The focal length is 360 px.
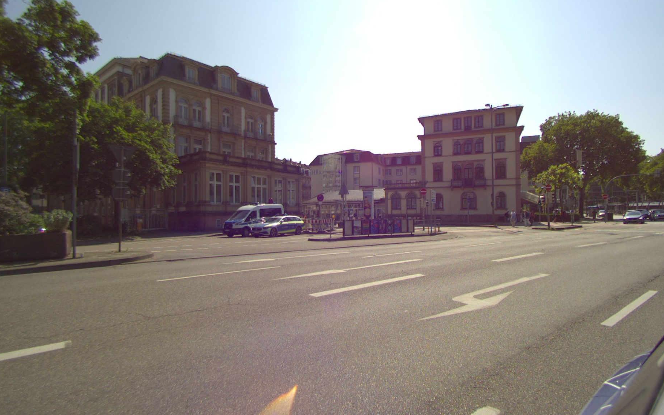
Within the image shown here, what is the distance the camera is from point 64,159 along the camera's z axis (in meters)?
25.7

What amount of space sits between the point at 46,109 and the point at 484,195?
51261mm

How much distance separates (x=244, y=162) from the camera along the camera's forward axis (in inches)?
1445

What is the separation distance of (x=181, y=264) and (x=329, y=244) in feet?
24.8

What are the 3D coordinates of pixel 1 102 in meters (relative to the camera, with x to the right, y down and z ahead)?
(-12.21, -3.73, 13.06)

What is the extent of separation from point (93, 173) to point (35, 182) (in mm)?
6565

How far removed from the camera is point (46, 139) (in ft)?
87.5

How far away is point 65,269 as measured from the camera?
942cm

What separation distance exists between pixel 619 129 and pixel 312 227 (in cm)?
5910

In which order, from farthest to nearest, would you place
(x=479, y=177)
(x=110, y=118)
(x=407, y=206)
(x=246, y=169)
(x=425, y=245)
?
(x=407, y=206), (x=479, y=177), (x=246, y=169), (x=110, y=118), (x=425, y=245)

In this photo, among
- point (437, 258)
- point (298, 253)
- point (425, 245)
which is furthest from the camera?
point (425, 245)

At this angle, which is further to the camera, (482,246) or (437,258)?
(482,246)

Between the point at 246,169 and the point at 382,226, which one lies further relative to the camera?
the point at 246,169

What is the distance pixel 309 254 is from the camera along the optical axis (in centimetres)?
1242

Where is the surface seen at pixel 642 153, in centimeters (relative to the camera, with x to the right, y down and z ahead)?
(5455, -908, 6341)

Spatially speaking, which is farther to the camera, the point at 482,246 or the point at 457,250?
the point at 482,246

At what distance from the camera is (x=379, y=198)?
62588 mm

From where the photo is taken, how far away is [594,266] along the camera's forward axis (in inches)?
352

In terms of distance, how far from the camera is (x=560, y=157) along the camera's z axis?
63195 millimetres

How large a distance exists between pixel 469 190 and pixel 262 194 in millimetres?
31177

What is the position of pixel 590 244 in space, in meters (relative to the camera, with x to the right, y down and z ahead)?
(10.03, 1.39, 14.02)

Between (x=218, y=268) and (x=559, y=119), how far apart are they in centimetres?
7967

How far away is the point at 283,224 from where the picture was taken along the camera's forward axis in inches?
1045
